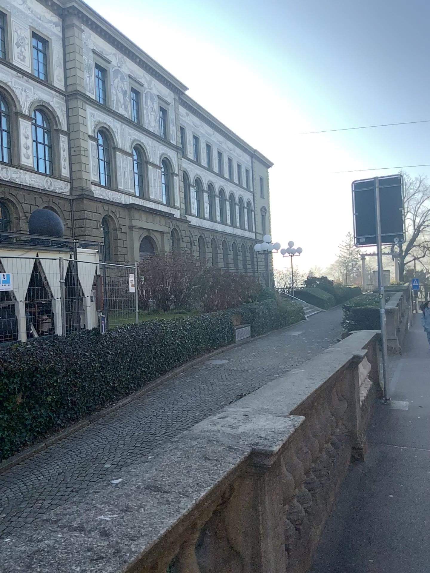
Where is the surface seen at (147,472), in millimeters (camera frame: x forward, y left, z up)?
(1466, 204, -593)

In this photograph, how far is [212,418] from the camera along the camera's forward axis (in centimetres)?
210

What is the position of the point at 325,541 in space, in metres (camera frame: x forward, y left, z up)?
(3.11, -0.72, -1.71)

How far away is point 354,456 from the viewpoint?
4.66 meters

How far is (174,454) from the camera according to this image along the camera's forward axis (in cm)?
164

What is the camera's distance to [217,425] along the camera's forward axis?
200 cm

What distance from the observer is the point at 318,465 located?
3543 mm

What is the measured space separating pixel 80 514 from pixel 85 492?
0.14m

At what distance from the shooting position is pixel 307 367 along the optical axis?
143 inches

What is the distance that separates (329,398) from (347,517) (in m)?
0.93

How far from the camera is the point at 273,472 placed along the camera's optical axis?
1978mm

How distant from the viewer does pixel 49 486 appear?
56.5 inches

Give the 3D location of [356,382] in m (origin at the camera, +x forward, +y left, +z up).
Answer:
(4.86, -1.45, -1.05)

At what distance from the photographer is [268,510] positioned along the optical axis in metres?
2.00
